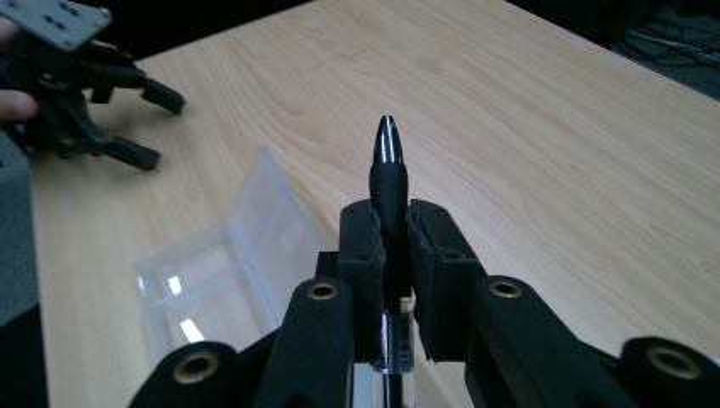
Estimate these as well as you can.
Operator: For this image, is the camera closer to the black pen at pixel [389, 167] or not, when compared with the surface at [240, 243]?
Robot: Yep
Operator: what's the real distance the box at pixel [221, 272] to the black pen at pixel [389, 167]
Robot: Roughly 21.9 cm
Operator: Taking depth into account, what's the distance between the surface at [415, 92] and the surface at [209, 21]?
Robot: Roughly 37.5 cm
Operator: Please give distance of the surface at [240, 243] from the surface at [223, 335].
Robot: Roughly 7.2 cm
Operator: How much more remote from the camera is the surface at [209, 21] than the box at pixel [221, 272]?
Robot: Roughly 29.2 cm
